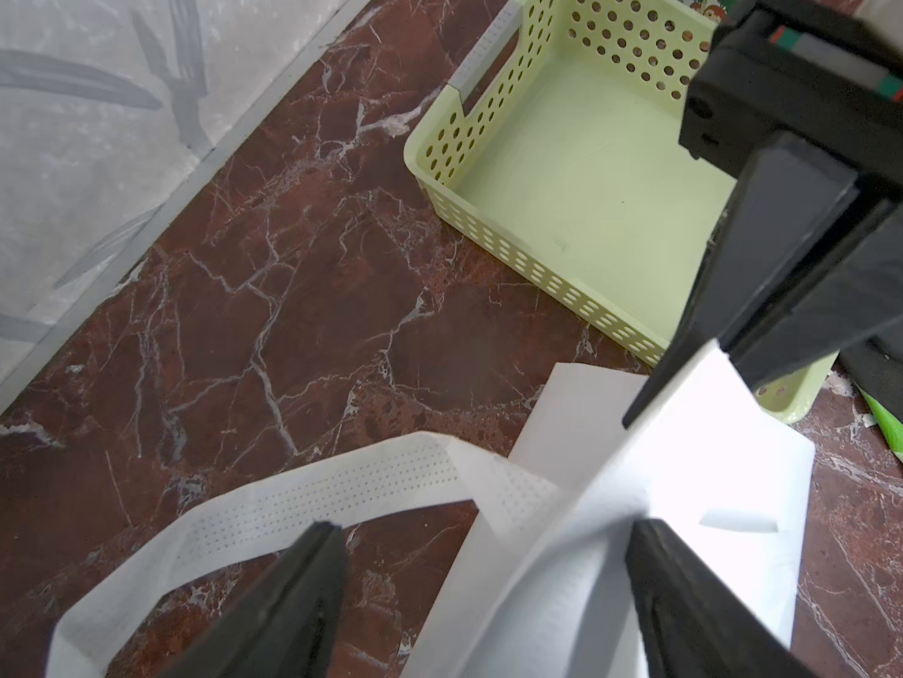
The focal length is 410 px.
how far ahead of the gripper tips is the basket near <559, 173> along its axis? around 30.8 cm
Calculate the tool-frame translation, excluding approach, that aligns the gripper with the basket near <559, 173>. 6.5 cm to the right; 2.6 cm up
